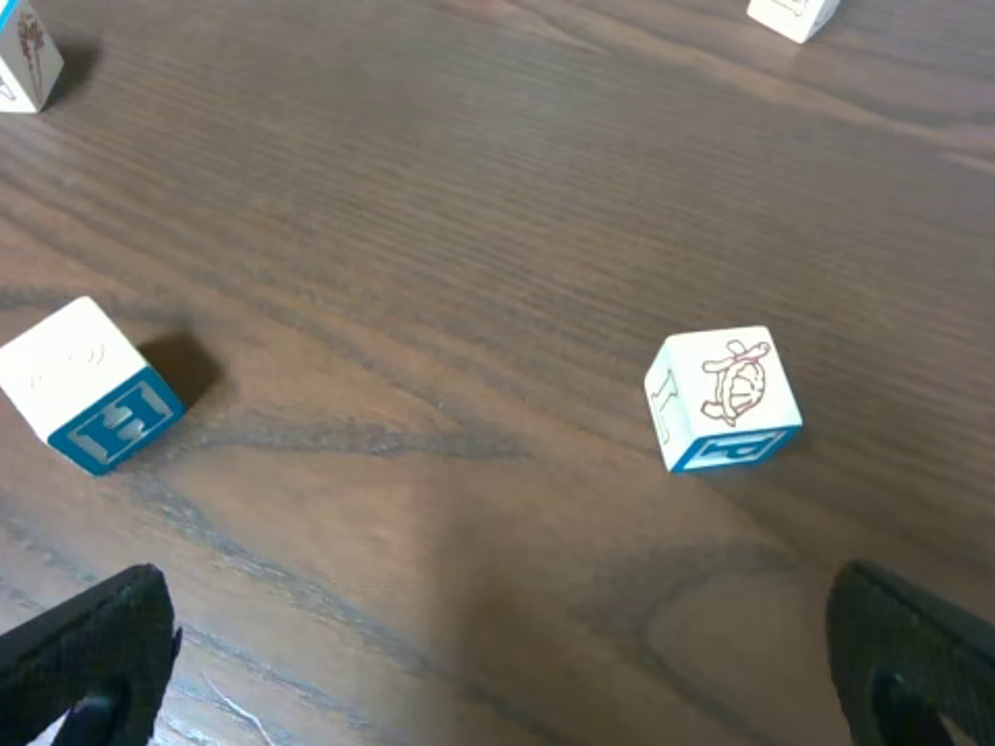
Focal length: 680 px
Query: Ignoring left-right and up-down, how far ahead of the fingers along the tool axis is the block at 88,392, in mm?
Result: about 77 mm
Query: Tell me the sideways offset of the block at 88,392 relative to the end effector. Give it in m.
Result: 0.101 m left
